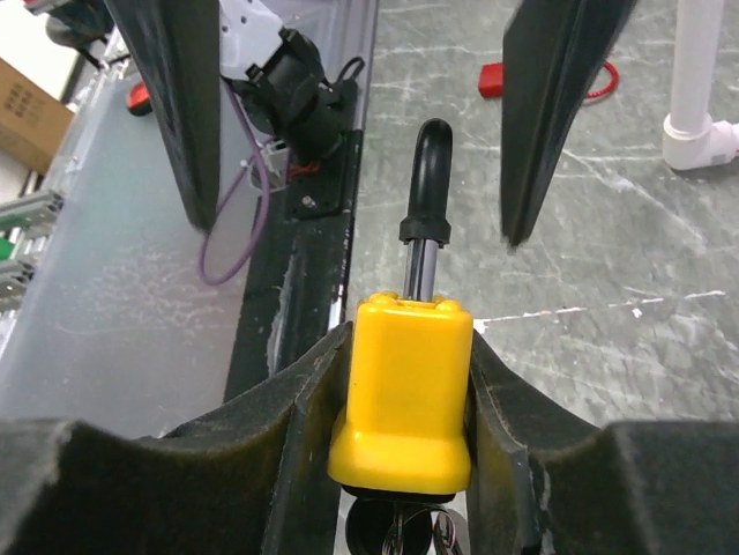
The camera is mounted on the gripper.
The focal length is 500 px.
Q: what depth is the spot at pixel (311, 117) at
In centimeters, please. Round it.
A: 54 centimetres.
Q: What's the range from the camera to the spot at pixel (407, 96)? In centimeters, please. Round it.
A: 59 centimetres.
Q: In terms of distance from the camera, by what margin does the spot at pixel (119, 256) exceed the yellow padlock at (409, 387)? In centimeters, please. Round it.
A: 59 centimetres.
Q: what is distance of the spot at pixel (119, 244) to the camera
In centimeters, please. Round it.
A: 70 centimetres.
Q: What's the camera depth reading for the spot at pixel (37, 286)? In centimeters, please. Round it.
A: 74 centimetres.
Q: Tell me whether the spot at pixel (574, 326) is closer to the camera than the spot at pixel (568, 38). Write 1 for yes and 0 for no.
A: 0
Q: Report the point-to-point distance between the spot at pixel (37, 286) and the spot at pixel (574, 326). In centimeters, please. Round it.
A: 71 centimetres.
Q: Checking: how far is the spot at pixel (311, 117) from the yellow padlock at (409, 387)? In centimeters, please. Round it.
A: 49 centimetres.
